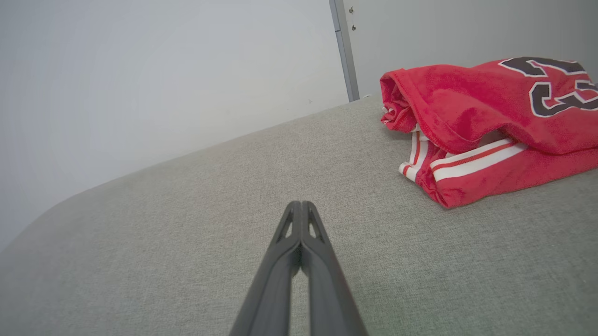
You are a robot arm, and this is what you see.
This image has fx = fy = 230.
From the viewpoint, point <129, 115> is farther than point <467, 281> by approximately 48.7 centimeters.
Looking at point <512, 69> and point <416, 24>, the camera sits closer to point <512, 69>.
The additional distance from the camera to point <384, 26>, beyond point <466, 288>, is 45.8 centimeters.
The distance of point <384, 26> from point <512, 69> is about 46.7 centimeters.
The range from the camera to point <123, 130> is 65.9 centimeters.
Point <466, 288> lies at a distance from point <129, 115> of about 79.3 centimeters.
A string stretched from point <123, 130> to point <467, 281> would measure 82.7 centimeters.
